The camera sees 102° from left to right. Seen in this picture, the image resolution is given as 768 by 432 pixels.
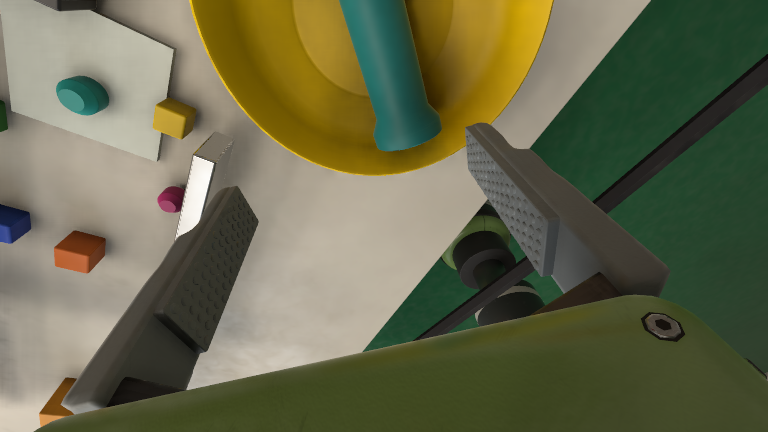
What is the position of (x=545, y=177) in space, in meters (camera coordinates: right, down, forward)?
(0.048, -0.011, 0.092)

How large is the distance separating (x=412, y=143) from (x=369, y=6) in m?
0.086

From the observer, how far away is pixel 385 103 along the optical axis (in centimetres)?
21.2

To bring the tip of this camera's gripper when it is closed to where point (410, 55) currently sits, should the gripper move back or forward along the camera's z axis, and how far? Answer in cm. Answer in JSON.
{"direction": "forward", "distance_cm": 5.7}

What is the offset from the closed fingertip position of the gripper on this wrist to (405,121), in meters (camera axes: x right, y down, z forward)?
(0.028, -0.047, 0.070)

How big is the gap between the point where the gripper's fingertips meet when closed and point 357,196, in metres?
0.178

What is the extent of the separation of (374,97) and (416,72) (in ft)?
0.107

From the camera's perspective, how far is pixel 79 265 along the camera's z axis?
0.306m

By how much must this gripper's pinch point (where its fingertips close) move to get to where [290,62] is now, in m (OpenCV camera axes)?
(-0.057, -0.098, 0.089)

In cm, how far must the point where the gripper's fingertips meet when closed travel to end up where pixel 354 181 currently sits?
16.9

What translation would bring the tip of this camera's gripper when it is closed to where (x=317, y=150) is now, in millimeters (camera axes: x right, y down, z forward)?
(-39, -34, 101)

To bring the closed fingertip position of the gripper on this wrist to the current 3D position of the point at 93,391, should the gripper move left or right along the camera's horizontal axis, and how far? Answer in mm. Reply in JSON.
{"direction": "left", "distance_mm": 50}

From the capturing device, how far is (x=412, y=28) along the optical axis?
0.233 meters

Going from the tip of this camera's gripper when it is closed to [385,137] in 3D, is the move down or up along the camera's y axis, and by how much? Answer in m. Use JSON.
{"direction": "up", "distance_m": 0.038}

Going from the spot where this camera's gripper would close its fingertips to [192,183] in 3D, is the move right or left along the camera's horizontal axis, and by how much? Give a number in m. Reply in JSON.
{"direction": "left", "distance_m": 0.125}

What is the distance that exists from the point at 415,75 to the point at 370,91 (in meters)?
0.032

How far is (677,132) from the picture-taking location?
0.307 meters

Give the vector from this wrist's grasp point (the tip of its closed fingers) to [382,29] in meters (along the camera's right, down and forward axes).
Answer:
(0.012, -0.096, 0.045)

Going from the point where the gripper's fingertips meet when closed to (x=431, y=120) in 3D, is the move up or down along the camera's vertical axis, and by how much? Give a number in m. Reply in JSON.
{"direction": "up", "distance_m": 0.049}

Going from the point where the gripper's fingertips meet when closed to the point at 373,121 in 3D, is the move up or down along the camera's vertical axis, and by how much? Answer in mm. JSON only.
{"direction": "up", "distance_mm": 63}
